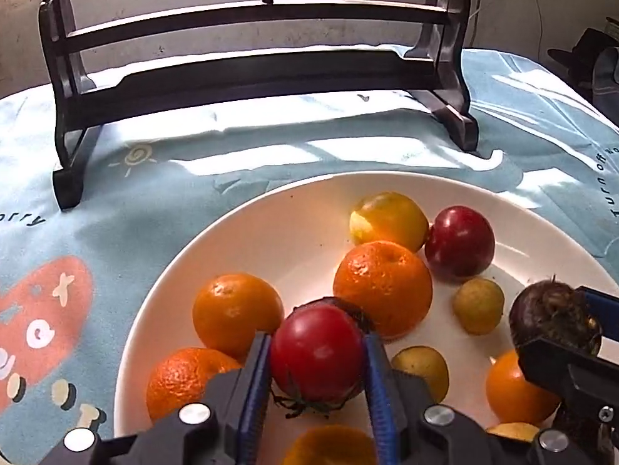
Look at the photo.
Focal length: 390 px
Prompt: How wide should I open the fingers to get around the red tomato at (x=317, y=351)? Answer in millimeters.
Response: I'd estimate 28 millimeters.

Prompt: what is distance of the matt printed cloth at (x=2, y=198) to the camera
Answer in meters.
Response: I'd say 0.236 meters.

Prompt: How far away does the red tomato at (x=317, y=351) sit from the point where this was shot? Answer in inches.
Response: Maybe 4.1 inches.

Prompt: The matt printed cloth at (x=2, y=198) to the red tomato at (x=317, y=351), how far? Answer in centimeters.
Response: approx 29.6 centimeters

